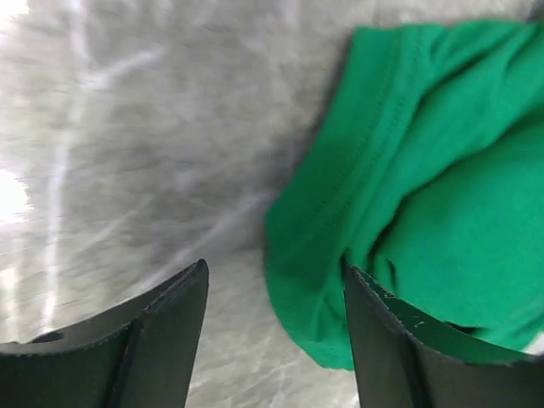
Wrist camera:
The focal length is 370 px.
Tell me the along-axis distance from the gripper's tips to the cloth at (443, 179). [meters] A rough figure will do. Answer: I'd say 0.04 meters.
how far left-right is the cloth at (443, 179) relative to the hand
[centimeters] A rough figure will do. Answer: For the cloth at (443, 179): 8 centimeters to the right.
